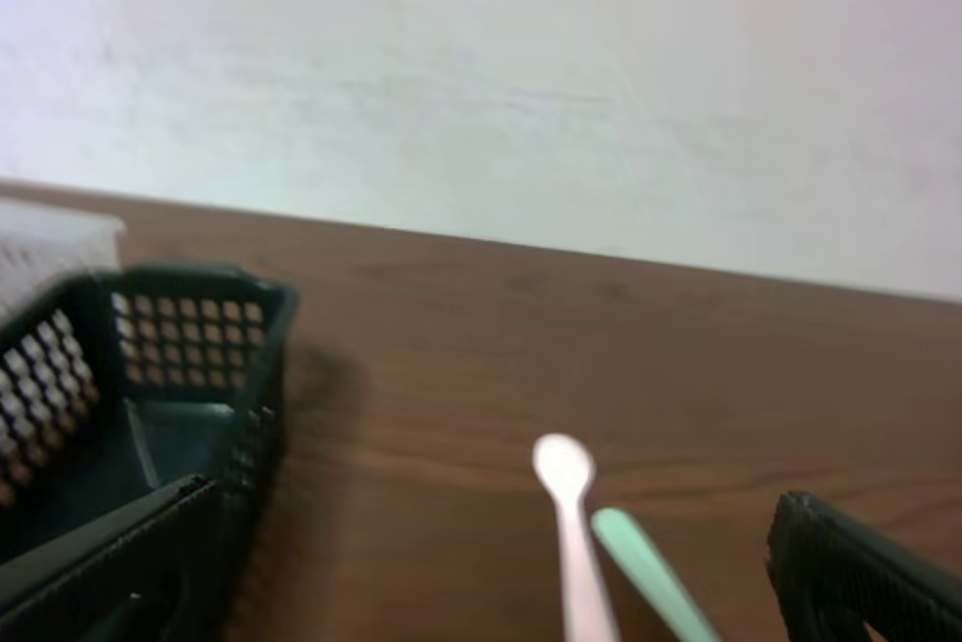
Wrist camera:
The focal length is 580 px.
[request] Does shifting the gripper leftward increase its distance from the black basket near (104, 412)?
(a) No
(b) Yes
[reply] a
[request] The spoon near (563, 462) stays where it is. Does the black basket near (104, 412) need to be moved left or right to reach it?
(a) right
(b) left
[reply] a
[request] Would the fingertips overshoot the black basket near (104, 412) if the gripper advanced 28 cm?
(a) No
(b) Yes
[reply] b
